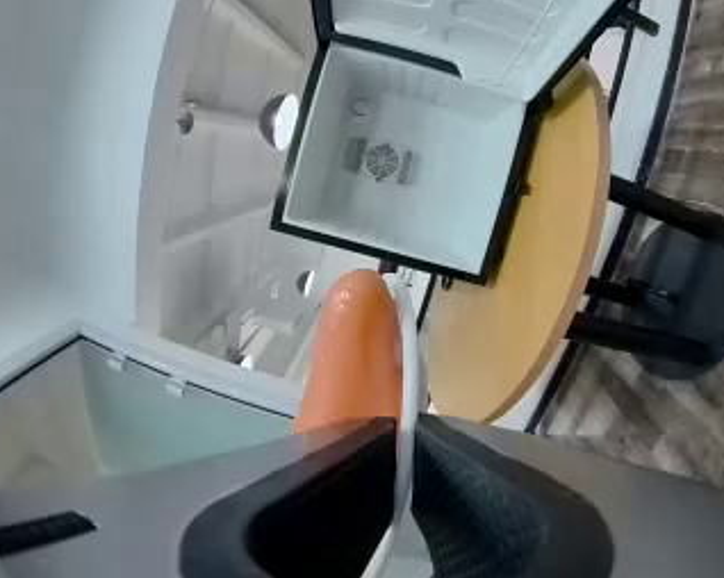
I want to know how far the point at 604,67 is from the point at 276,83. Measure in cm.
It comes to 329.1cm.
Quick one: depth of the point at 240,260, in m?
About 4.100m from the camera.
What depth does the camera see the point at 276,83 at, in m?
3.406m, roughly.
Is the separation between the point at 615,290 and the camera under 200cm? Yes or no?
Yes
